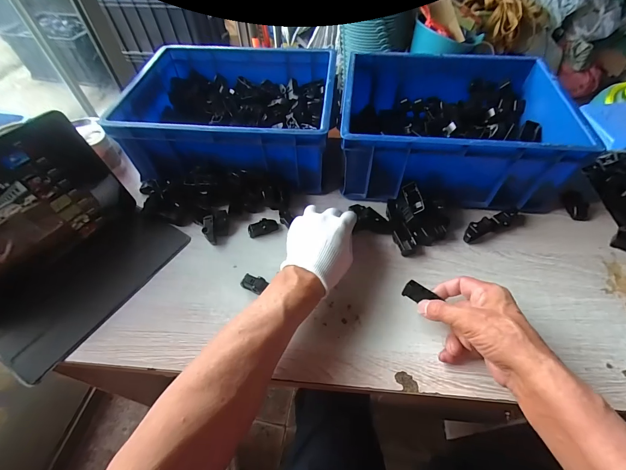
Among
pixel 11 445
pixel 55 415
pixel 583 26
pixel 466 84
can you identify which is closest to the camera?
pixel 466 84

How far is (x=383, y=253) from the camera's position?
45.9cm

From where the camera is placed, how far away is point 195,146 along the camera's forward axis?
47.3 cm

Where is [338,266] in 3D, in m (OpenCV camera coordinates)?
(0.033, 0.040, 0.385)

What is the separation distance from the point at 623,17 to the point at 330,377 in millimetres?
2715

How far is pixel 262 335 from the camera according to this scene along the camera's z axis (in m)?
0.31

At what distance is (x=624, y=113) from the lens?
1.18 metres

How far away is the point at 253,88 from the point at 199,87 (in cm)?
10.7

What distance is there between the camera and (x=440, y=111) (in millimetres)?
563

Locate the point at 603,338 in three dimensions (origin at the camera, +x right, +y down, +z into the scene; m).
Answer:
(0.351, 0.125, 0.371)

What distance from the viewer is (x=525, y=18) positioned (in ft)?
5.24

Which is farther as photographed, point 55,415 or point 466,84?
point 55,415

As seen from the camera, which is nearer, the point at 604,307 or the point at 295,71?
the point at 604,307

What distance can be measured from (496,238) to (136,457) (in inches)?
19.63

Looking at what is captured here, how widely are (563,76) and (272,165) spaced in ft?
7.65

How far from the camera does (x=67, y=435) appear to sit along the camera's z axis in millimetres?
902

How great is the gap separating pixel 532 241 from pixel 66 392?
56.04 inches

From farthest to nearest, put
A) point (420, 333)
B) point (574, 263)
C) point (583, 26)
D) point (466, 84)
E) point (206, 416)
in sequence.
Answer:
point (583, 26), point (466, 84), point (574, 263), point (420, 333), point (206, 416)

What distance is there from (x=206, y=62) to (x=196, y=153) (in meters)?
0.24

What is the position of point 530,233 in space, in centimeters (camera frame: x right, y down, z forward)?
(33.3, -0.2, 46.9)

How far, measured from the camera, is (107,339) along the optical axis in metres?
0.40

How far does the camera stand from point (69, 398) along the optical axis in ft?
3.53
